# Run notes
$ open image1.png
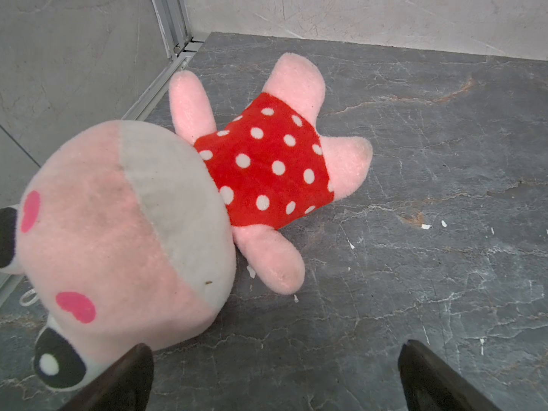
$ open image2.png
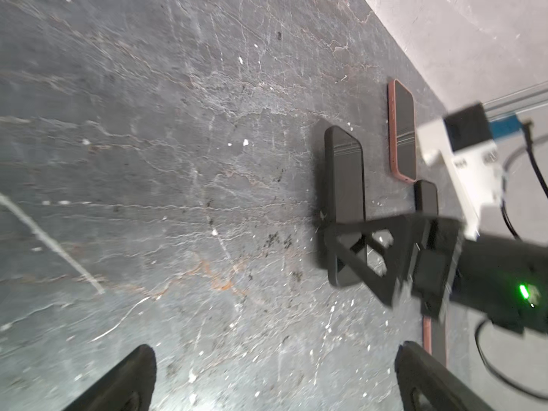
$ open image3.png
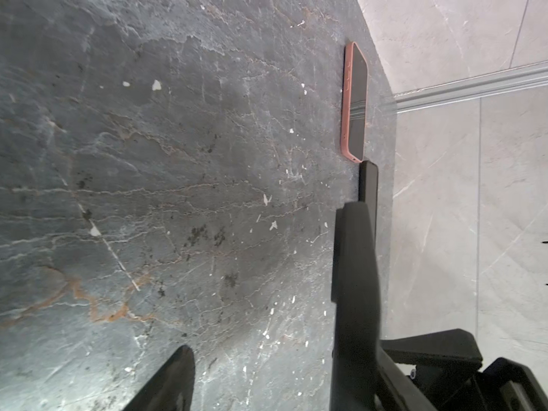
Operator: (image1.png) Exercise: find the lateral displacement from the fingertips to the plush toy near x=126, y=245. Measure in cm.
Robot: 6.1 cm to the left
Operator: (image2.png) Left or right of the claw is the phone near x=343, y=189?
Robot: right
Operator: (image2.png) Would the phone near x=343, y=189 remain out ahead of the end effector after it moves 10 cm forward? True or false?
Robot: true
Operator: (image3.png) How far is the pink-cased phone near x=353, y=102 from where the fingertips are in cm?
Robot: 35.5 cm
